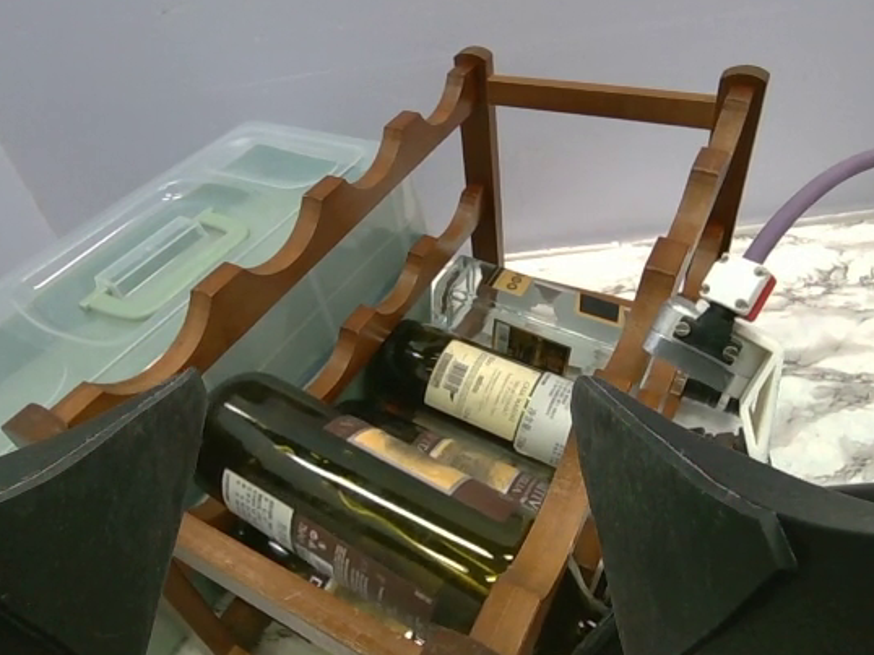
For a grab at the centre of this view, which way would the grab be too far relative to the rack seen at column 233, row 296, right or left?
right
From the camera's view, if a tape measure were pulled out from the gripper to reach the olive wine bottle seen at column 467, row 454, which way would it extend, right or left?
right
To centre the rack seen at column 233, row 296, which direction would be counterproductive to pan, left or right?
right
